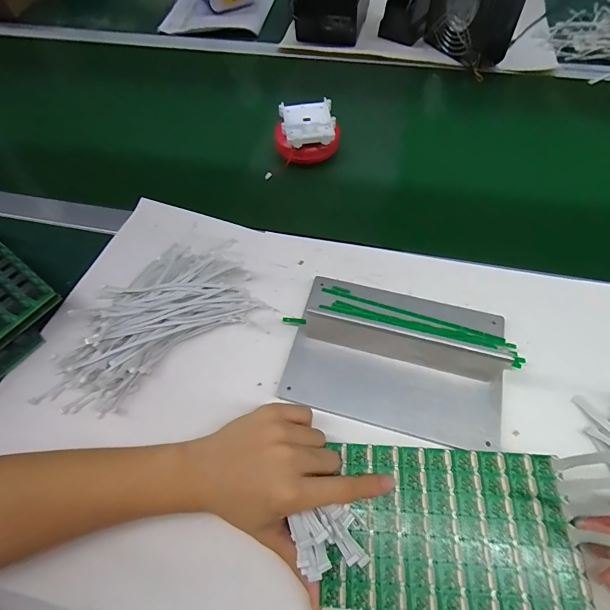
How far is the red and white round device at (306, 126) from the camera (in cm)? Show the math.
Edges: (306, 102), (306, 164)
Physical size: about 8.3 cm
Size in pixels = 164 - 102 = 62 px
Focal length: about 360 px
Distance = focal length * physical size / size in pixels = 360 * 8.3 / 62 = 48.2 cm
